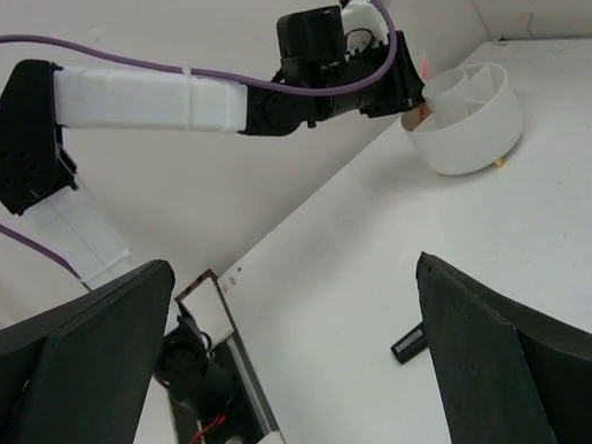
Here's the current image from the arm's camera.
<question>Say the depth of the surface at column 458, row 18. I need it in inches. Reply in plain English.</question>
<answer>Seen from the camera, the surface at column 458, row 18 lies at a depth of 34.5 inches.</answer>
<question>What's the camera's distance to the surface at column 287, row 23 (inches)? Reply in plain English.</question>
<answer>The surface at column 287, row 23 is at a depth of 18.5 inches.</answer>
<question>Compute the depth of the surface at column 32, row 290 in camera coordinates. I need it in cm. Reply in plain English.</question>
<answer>Relative to the camera, the surface at column 32, row 290 sits at a depth of 79.6 centimeters.</answer>
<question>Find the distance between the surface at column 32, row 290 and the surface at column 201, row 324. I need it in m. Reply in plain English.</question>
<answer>The direct distance between the surface at column 32, row 290 and the surface at column 201, row 324 works out to 0.306 meters.</answer>
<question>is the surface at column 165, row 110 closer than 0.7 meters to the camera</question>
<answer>yes</answer>
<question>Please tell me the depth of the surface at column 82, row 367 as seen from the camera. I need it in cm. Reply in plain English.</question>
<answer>In this image, the depth of the surface at column 82, row 367 is roughly 9.3 centimeters.</answer>
